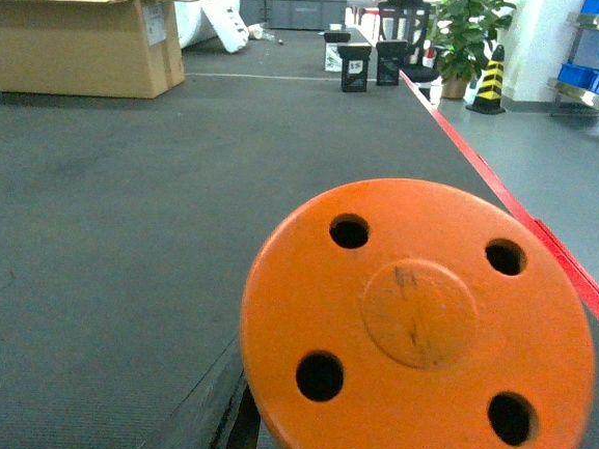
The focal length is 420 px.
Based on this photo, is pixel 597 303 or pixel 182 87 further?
pixel 182 87

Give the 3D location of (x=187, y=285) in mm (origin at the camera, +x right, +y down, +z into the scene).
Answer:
(-124, 68, 459)

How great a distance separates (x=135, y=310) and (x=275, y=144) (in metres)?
0.53

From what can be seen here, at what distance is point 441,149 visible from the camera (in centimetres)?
87.5

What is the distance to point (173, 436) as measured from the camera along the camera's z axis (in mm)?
64

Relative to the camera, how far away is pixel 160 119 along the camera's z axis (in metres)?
1.01

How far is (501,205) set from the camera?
0.60 metres

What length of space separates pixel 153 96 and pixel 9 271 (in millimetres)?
797

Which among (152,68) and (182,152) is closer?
(182,152)

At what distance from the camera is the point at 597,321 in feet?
1.37

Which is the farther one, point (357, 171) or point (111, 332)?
point (357, 171)

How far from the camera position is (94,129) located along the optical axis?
0.94 metres

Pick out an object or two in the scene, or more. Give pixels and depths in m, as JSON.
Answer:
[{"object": "orange cap", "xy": [416, 329], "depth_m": 0.071}]

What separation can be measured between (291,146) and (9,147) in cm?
55.5

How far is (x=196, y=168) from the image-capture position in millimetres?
754

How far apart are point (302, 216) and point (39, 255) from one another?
0.54 m

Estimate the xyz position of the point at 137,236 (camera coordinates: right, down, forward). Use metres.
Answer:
(-0.211, 0.017, 0.546)

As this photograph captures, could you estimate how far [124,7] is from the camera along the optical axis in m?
1.05
